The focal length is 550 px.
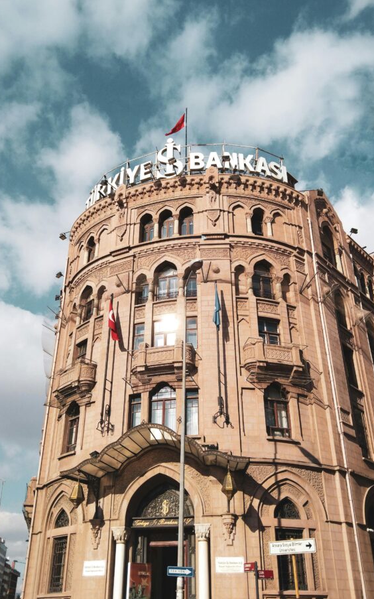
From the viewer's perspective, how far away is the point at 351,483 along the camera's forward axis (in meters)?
30.1

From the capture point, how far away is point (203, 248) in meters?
35.4

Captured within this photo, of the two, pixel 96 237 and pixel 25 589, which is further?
pixel 96 237

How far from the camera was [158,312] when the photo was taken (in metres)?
34.2

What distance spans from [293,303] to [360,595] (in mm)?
16382

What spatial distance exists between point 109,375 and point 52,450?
672 centimetres

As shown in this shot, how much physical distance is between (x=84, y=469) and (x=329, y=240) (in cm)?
2531

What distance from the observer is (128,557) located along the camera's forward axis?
92.3 feet

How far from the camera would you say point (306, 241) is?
38.4m

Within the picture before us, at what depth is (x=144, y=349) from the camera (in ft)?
105

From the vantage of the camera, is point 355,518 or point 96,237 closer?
point 355,518

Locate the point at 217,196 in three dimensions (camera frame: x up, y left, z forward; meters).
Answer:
(7.06, -2.07, 37.56)

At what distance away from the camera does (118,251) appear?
37.8 m

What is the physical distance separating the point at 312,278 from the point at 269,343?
20.5ft

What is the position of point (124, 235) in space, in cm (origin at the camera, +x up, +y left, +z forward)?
(450, 437, 3835)

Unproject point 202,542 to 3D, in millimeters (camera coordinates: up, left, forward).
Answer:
(-11506, -743, 26365)

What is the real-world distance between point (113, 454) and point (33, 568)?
387 inches

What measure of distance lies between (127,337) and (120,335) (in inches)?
22.0

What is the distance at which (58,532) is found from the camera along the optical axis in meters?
31.1

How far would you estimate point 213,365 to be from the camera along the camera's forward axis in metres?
30.7

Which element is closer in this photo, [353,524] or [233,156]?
[353,524]
